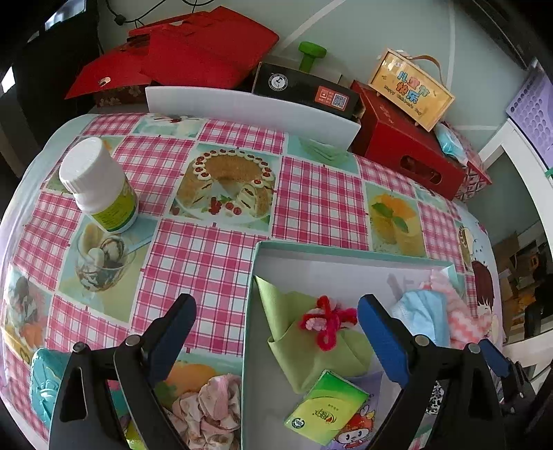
the blue face mask seen at 425,311-to-white board seen at 248,111 depth gap: 139 mm
Distance (the green napkin seen at 311,349, the white bottle seen at 96,187): 230 mm
measured depth of the crumpled pink cloth seen at 211,409: 121 mm
nearer the camera, the surface at 232,114 or the white bottle seen at 96,187: The white bottle seen at 96,187
